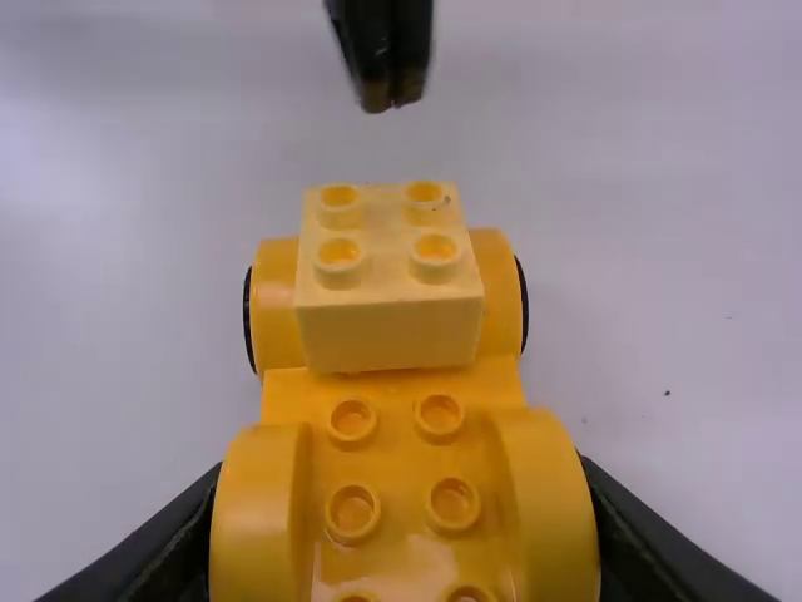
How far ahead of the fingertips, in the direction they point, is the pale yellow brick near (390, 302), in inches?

In the pointing direction, the distance still to close between the jaws and the pale yellow brick near (390, 302) is 0.2 inches.

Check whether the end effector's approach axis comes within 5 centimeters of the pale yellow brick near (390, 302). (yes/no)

yes

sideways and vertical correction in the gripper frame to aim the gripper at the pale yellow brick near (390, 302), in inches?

Aligning the claw with the pale yellow brick near (390, 302) in the end effector's frame takes 0.1 inches left and 1.4 inches up.

